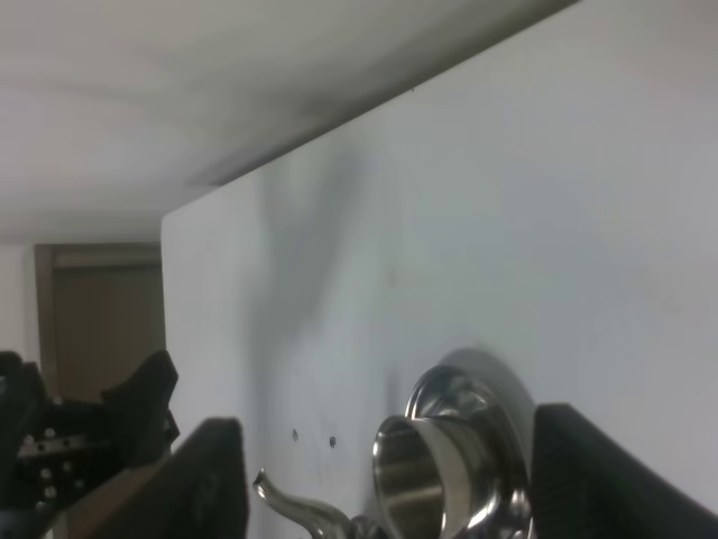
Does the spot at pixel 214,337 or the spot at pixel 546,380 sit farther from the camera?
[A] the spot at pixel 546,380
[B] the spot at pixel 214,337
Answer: B
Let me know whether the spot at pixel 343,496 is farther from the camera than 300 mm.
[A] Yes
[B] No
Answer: A
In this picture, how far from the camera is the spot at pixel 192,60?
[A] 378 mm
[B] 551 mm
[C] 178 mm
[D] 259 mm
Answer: A
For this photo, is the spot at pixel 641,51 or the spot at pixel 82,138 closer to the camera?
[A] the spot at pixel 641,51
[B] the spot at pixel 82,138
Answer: A
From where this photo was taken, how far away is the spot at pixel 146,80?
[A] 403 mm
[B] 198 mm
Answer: A
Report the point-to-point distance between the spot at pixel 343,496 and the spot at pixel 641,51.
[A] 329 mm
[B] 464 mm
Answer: A
